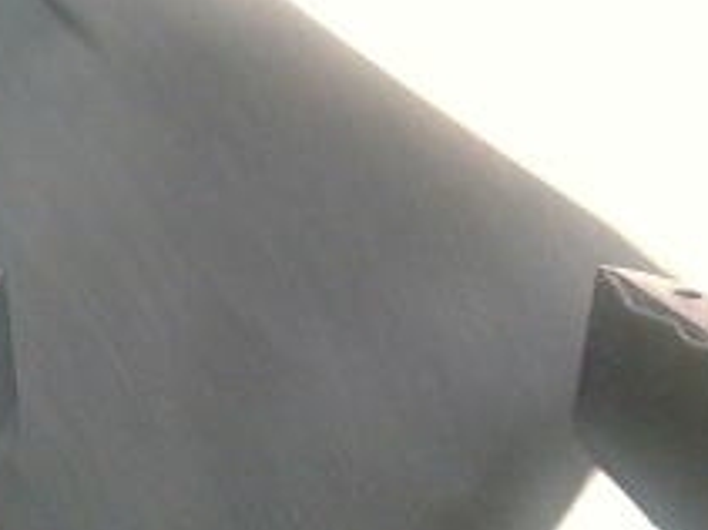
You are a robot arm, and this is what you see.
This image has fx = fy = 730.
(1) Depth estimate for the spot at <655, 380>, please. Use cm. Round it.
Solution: Looks like 9 cm.
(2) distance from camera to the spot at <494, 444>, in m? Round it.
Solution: 0.16 m.
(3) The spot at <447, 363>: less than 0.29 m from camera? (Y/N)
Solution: Y
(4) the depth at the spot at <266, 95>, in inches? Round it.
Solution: I'd say 8 in.
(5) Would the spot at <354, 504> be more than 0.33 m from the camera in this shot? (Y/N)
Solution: N
